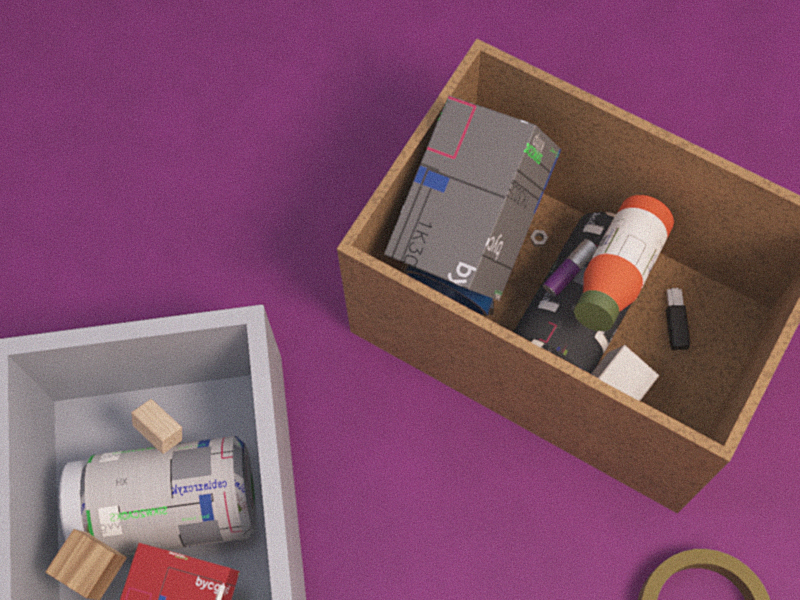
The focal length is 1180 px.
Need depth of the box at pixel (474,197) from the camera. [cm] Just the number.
82.9
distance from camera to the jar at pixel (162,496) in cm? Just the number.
85.8
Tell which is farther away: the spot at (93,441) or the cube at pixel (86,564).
spot at (93,441)
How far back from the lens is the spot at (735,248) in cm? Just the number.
93.2
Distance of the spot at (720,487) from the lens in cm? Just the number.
93.4
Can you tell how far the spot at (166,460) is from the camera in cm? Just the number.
87.2
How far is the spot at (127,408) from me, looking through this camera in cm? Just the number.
96.3
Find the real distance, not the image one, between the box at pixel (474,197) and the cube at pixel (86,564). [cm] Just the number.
37.0
